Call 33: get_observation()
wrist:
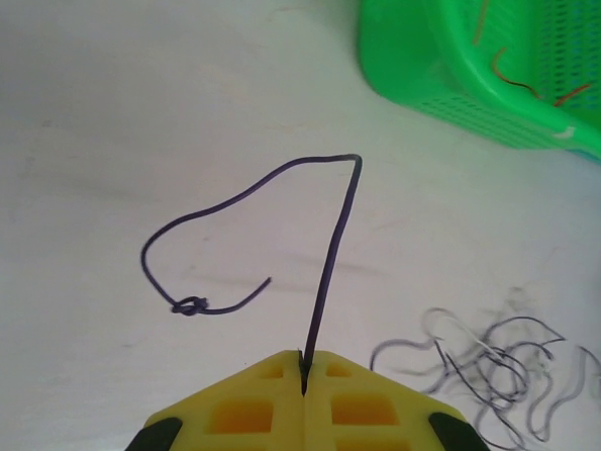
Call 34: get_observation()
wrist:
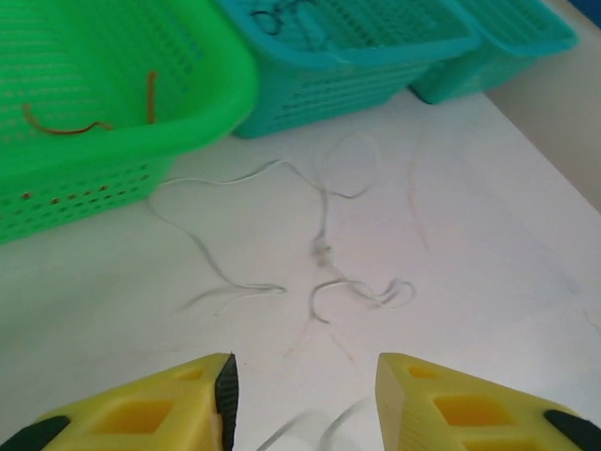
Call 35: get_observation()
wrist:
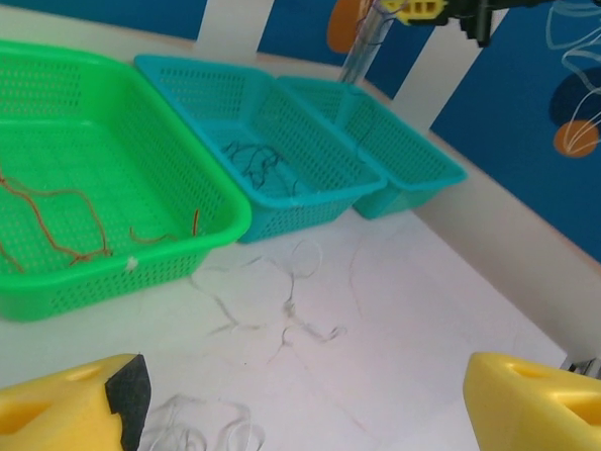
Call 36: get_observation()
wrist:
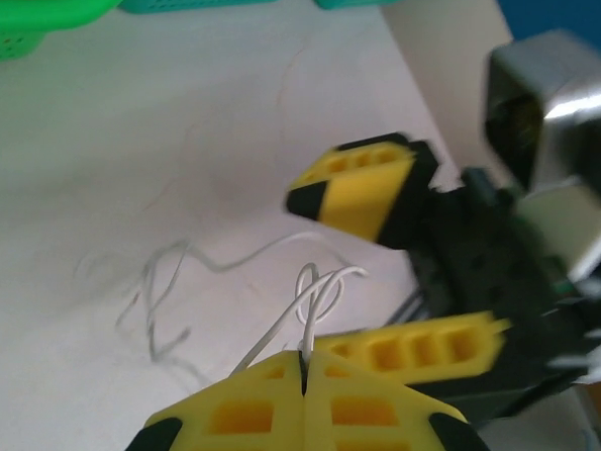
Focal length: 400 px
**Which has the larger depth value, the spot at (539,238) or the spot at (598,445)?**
The spot at (598,445)

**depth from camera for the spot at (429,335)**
About 0.126 meters

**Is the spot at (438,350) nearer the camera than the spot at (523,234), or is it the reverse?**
The spot at (438,350)

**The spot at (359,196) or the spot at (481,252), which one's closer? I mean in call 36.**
The spot at (481,252)

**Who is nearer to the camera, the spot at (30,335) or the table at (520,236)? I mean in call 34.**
The spot at (30,335)

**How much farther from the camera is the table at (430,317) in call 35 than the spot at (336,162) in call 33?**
0.310 meters

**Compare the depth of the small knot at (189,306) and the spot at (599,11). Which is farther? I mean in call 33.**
The spot at (599,11)

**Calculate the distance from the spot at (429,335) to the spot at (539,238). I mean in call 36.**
About 0.069 meters

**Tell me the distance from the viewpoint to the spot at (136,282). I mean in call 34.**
About 0.219 meters

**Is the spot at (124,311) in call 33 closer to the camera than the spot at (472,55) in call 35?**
Yes

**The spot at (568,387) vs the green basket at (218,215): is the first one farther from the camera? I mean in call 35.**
No

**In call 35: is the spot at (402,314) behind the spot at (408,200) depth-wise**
No

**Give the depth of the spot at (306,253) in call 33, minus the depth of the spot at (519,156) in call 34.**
-0.254 meters

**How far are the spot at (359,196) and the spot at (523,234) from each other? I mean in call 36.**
About 0.073 meters

